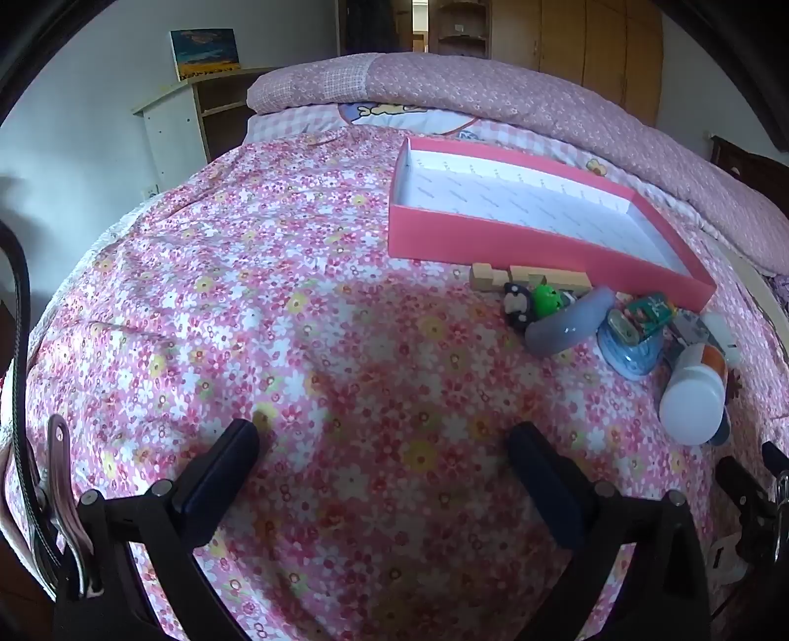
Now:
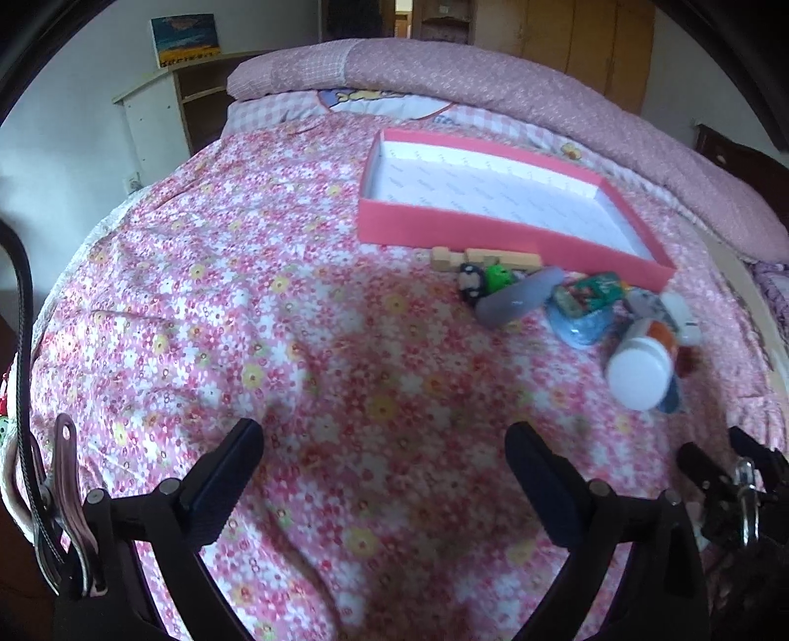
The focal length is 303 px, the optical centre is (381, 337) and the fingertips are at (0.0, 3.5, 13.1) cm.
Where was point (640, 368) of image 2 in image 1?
[697, 399]
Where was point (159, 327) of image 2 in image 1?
[157, 346]
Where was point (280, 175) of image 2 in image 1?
[300, 183]
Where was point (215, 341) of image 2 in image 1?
[219, 368]
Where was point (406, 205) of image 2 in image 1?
[441, 213]
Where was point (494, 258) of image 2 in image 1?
[540, 277]
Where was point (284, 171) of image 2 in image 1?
[304, 180]
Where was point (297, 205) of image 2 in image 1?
[318, 215]
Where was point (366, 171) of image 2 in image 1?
[393, 181]
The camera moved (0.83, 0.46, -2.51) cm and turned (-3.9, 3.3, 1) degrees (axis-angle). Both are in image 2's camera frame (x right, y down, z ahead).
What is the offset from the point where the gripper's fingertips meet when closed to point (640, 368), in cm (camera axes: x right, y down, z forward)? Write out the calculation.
In image 1: (697, 399)
Lens distortion: too large to triangulate
Depth by eye ~ 11.6 cm
Right of the camera ~ 13.7 cm
Down from the camera ~ 1.6 cm
From the fingertips = (right, down, depth) - fingertips = (13.7, 1.6, 11.6) - (0.0, 3.5, 13.1) = (13.7, -1.9, -1.5) cm
Between the fingers? no
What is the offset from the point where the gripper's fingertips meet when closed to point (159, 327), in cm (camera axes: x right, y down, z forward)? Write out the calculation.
In image 1: (157, 346)
Lens distortion: too large to triangulate
Depth by eye ~ 15.0 cm
Right of the camera ~ -13.7 cm
Down from the camera ~ -0.6 cm
From the fingertips = (right, down, depth) - fingertips = (-13.7, -0.6, 15.0) - (0.0, 3.5, 13.1) = (-13.7, -4.1, 1.9) cm
Between the fingers? no
